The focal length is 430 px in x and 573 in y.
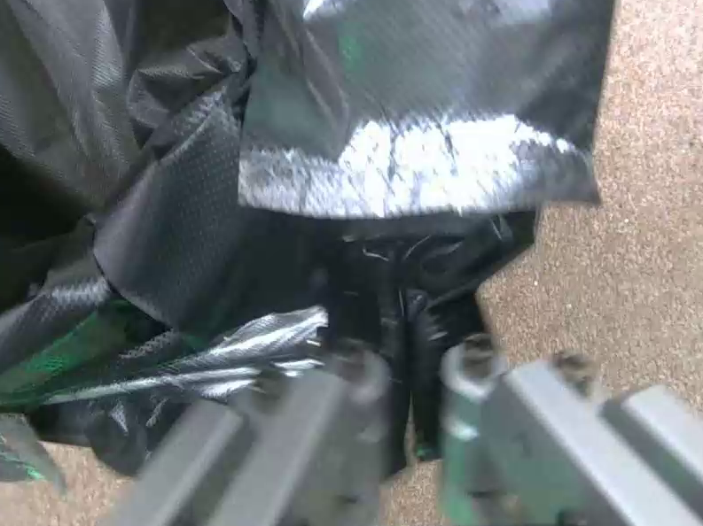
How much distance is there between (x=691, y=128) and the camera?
11.86 inches

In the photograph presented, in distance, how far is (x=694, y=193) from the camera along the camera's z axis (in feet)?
0.960

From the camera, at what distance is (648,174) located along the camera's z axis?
30.3 cm

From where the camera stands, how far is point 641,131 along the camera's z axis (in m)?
0.310

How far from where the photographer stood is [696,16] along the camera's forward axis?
0.314m

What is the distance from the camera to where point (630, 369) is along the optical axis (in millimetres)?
281

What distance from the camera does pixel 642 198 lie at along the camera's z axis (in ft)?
0.988

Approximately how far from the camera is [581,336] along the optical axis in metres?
0.290

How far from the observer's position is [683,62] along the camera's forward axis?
12.25 inches
